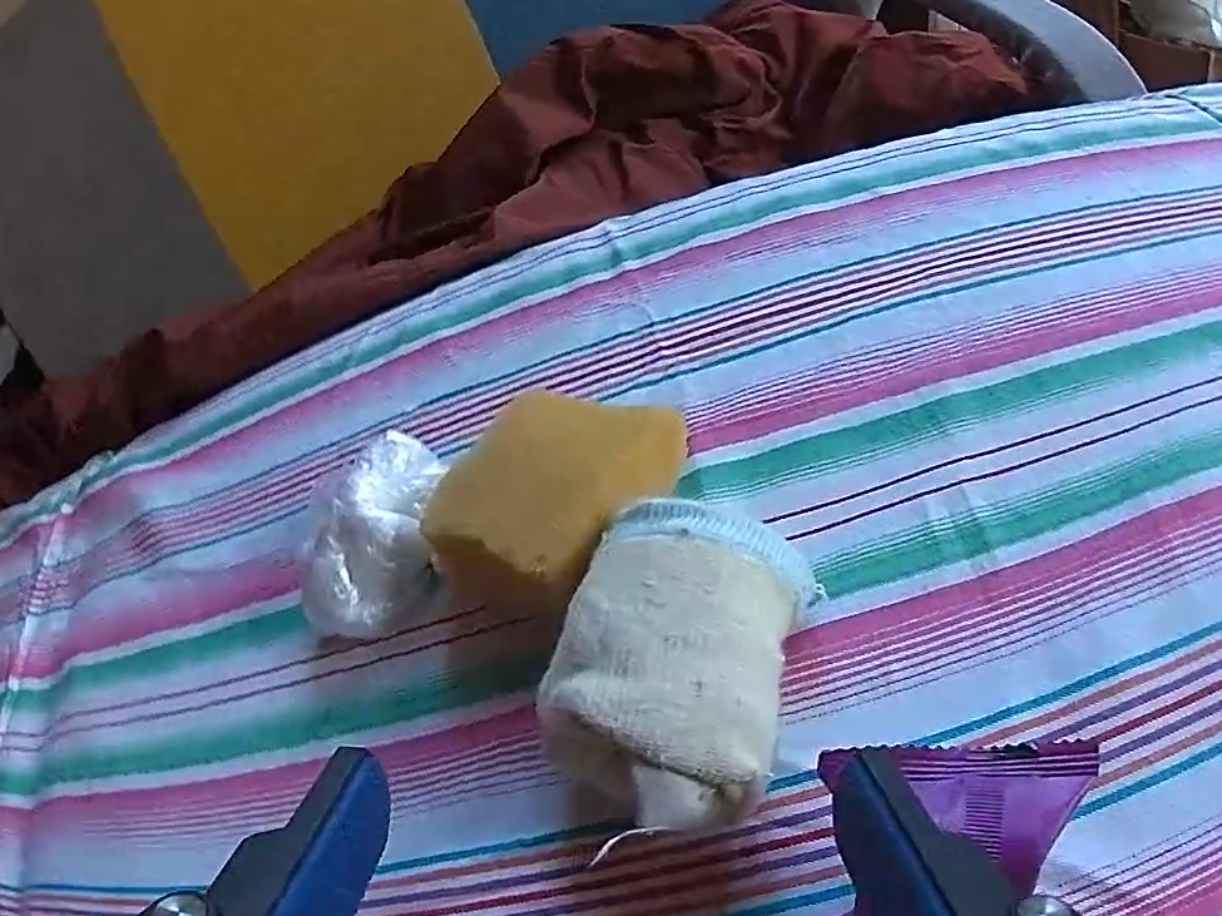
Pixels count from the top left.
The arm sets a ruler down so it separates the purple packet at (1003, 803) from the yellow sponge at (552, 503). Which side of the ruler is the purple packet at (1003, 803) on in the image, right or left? Right.
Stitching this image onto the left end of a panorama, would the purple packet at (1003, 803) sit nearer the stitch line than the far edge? Yes.
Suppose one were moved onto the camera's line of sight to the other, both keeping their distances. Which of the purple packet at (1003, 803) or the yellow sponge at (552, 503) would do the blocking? The purple packet.
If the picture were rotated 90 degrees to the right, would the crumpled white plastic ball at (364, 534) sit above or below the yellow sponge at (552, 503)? Above.
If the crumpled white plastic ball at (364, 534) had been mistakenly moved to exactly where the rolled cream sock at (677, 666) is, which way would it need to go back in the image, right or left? Left.
